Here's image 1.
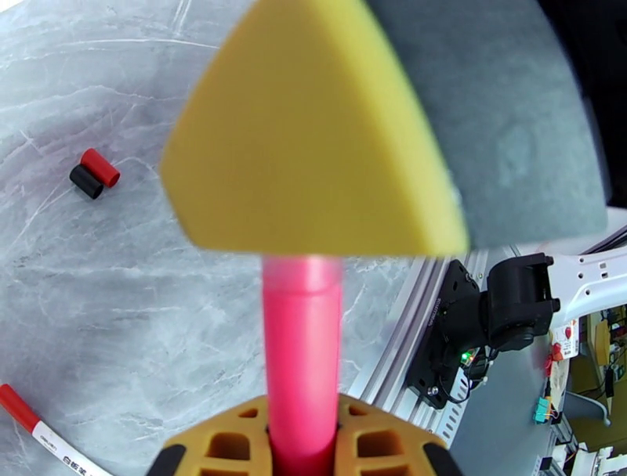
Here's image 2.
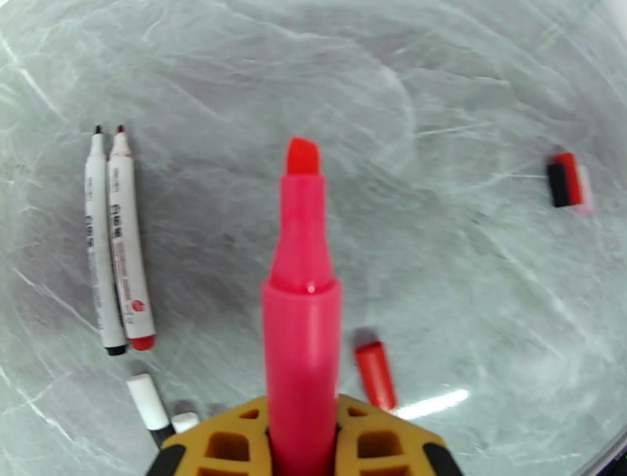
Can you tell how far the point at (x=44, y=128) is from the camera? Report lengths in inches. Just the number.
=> 6.7
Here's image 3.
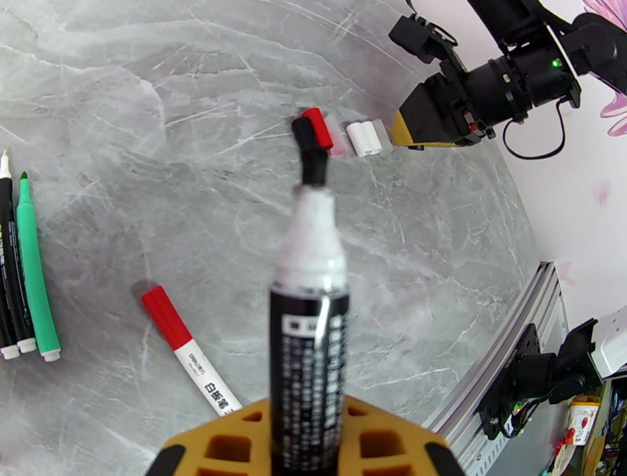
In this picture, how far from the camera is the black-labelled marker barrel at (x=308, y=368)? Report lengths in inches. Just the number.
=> 2.0
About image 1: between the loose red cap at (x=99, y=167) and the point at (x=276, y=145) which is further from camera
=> loose red cap at (x=99, y=167)
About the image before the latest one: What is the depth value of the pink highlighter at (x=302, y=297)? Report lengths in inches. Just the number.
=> 2.1
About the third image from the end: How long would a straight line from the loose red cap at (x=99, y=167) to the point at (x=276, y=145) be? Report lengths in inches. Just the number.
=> 10.0
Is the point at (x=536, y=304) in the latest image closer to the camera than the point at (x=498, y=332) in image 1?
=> No.
